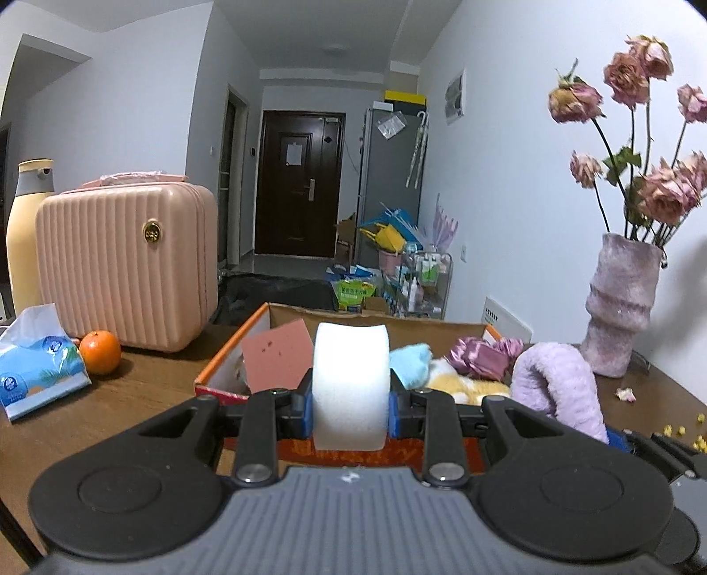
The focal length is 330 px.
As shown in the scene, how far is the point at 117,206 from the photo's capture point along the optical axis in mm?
339

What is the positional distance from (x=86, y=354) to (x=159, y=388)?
0.111 metres

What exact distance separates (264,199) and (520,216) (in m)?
3.997

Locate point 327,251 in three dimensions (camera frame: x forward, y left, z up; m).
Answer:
(4.815, 0.361, 0.646)

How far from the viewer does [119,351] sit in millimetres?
360

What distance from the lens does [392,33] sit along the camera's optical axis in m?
2.549

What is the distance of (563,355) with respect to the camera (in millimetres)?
175

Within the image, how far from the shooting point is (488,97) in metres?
1.403

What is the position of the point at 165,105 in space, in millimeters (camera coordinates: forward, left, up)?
(2077, 1544, 1569)

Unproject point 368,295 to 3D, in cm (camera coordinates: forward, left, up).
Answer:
(262.3, -13.0, 0.3)

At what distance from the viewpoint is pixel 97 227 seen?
0.343 metres

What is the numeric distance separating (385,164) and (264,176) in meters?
2.328

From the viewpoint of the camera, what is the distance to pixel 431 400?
0.321 feet

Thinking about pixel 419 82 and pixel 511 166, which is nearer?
pixel 511 166

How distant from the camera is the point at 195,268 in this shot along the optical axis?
0.413 m

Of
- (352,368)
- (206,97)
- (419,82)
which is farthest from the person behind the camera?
(419,82)

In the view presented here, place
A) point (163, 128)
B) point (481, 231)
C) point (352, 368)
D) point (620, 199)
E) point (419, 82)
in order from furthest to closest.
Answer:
1. point (419, 82)
2. point (163, 128)
3. point (481, 231)
4. point (620, 199)
5. point (352, 368)

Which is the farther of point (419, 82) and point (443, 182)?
point (419, 82)

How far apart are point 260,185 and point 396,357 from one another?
15.144 feet

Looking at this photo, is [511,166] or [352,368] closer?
[352,368]

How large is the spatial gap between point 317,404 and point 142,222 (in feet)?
1.200

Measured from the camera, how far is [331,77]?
376.3 cm

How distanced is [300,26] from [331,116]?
169.9 cm
